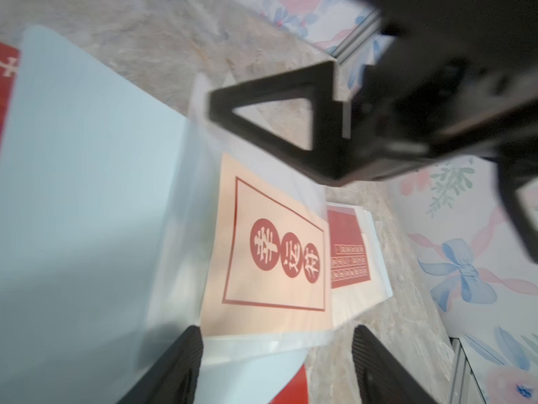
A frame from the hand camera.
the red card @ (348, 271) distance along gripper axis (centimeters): 17.0
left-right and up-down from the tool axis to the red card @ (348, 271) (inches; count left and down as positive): (-3.7, 4.8)
